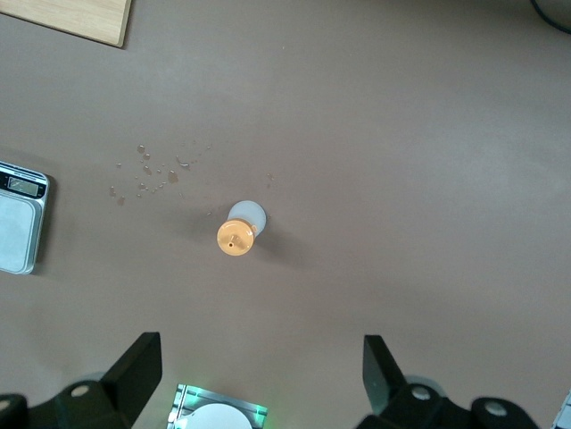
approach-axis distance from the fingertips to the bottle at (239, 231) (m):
0.33
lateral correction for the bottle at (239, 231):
left
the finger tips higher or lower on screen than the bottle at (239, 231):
lower
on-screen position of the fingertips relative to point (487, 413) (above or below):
above
